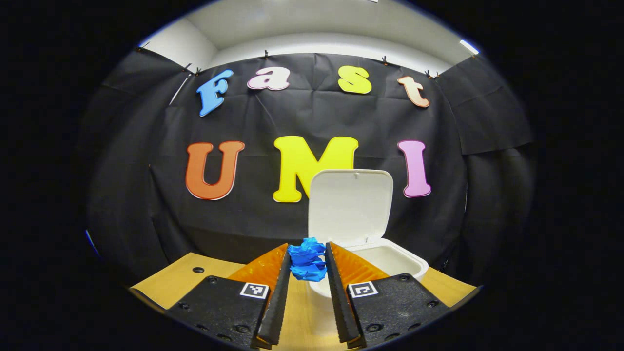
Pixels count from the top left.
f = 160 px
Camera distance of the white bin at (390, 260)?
281 millimetres.
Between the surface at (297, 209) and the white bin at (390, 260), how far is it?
419 millimetres.
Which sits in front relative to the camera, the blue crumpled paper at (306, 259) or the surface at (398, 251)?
The blue crumpled paper at (306, 259).
